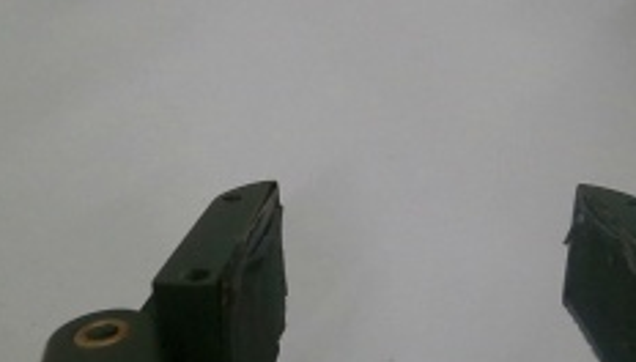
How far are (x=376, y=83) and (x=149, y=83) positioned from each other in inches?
3.01

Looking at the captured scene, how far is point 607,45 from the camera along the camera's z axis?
25.8cm

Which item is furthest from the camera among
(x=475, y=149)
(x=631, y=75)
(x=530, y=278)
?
(x=631, y=75)

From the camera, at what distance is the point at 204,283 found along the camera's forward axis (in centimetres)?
7.7

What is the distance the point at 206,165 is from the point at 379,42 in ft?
0.279

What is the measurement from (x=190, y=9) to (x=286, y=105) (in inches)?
1.91

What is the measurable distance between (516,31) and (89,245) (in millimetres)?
185

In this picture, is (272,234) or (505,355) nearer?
(272,234)

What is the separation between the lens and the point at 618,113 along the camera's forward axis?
0.778ft

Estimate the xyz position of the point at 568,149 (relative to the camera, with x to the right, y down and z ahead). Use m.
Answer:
(0.097, -0.012, 0.221)

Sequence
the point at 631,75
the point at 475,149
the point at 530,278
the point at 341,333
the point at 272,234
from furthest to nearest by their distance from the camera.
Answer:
the point at 631,75 → the point at 475,149 → the point at 530,278 → the point at 341,333 → the point at 272,234

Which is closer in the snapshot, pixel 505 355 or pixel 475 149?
pixel 505 355

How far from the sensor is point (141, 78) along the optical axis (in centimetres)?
19.9

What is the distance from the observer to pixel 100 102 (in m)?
0.191

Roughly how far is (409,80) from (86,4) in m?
0.111

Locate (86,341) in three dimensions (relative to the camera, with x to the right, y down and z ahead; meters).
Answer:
(-0.029, 0.020, 0.077)

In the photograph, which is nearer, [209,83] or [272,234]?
[272,234]

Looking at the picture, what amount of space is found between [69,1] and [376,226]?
0.403 ft

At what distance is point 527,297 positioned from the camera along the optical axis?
0.185 meters

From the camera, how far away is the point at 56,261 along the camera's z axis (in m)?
0.163

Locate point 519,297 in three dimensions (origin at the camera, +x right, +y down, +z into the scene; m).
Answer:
(0.065, 0.038, 0.184)

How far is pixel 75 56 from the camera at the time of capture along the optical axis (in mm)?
198

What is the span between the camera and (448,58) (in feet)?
0.761
